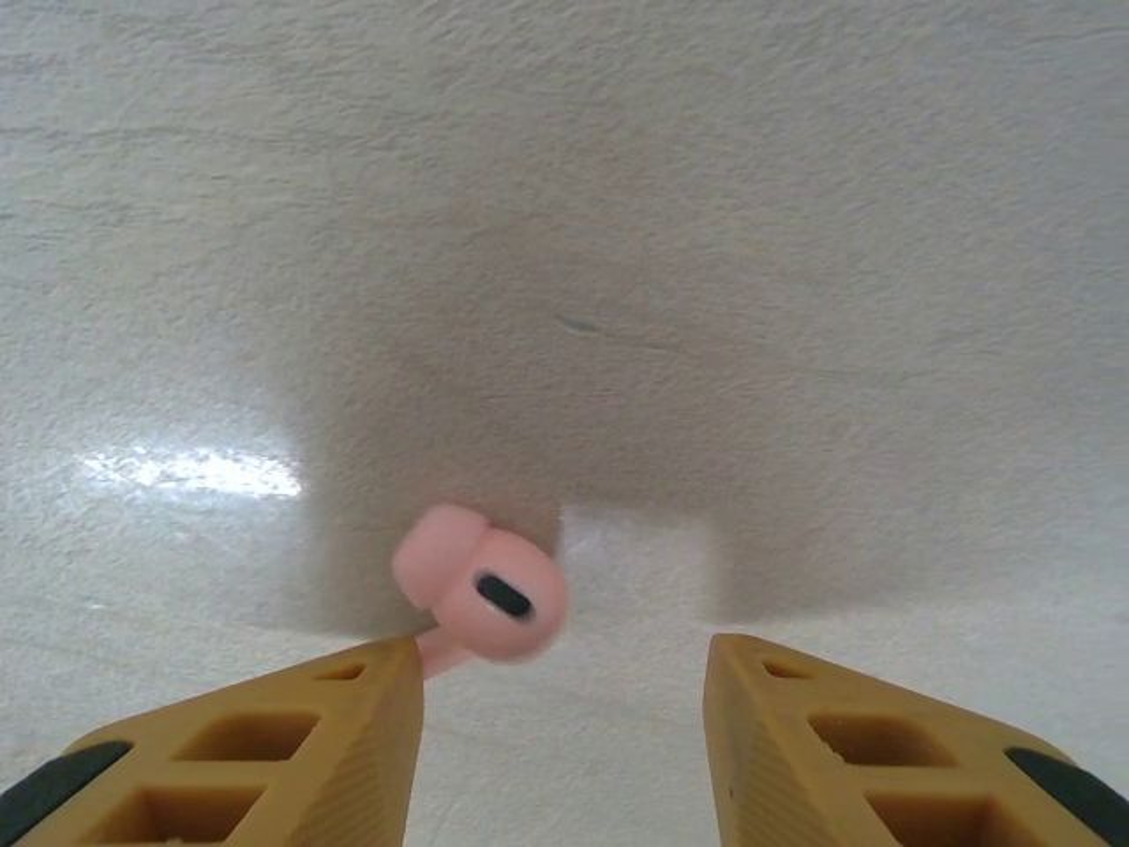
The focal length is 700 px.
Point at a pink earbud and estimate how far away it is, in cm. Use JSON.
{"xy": [480, 600], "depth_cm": 8.1}
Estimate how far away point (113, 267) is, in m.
0.08
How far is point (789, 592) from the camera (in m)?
0.10
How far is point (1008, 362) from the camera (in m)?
0.09
